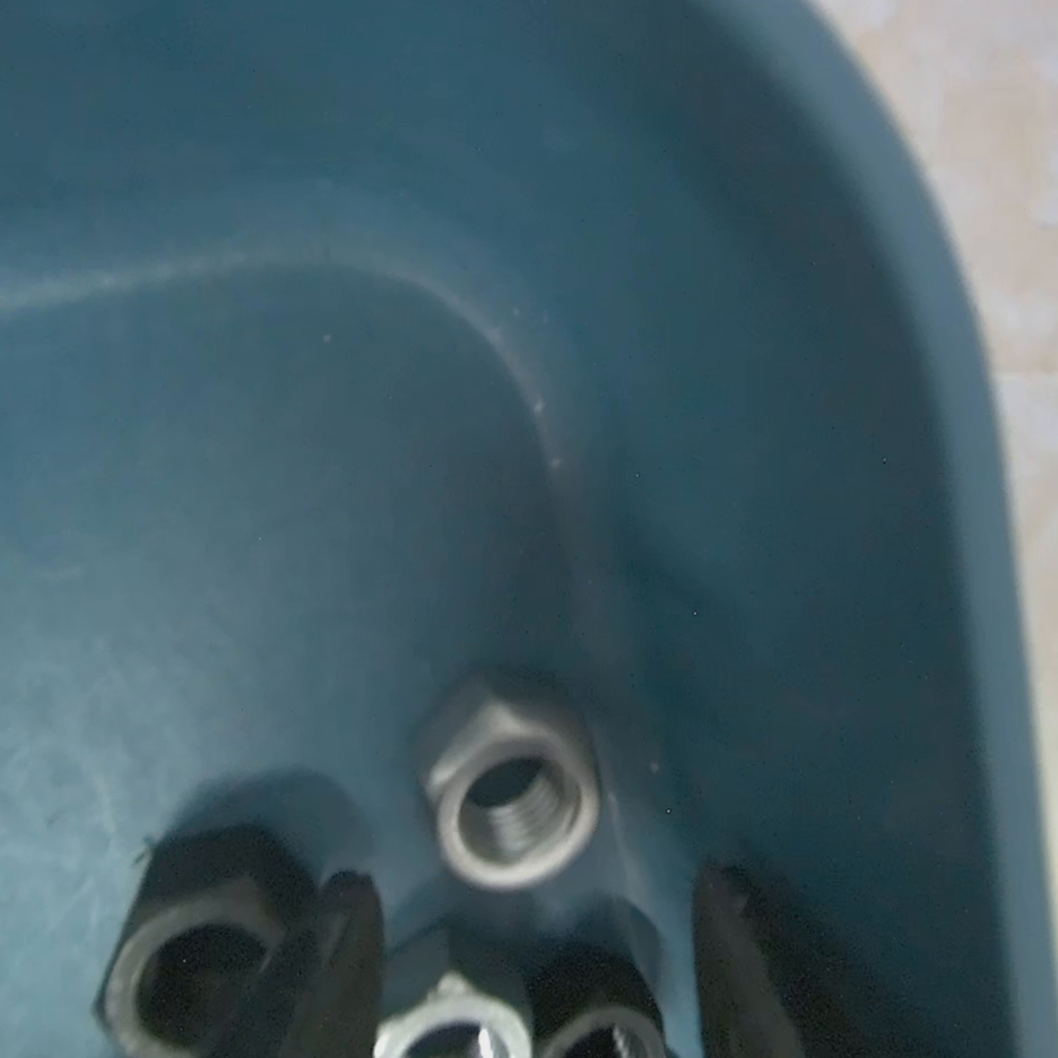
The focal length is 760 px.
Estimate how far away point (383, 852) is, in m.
0.11
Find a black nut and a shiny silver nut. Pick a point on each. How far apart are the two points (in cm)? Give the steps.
Black nut: at (597, 1016), depth ≈ 11.6 cm
Shiny silver nut: at (454, 1035), depth ≈ 11.3 cm
Gap across the image ≈ 2.1 cm
Depth gap = 11.6 − 11.3 = 0.3 cm
Straight-line distance = √(gap across the image² + depth gap²) = √(2.1² + 0.3²) = 2.1 cm
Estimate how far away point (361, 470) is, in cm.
10.6
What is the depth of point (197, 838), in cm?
10.6
